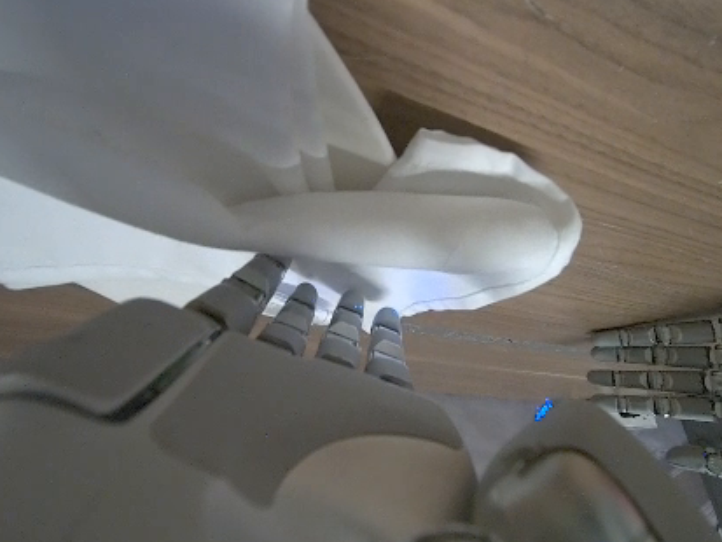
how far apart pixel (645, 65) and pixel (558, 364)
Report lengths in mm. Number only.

464

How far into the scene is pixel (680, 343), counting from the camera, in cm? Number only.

35.1

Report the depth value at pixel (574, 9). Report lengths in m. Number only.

0.115

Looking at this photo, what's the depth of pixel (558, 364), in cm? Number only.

52.5

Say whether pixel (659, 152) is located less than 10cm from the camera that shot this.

no

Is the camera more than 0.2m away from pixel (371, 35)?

no

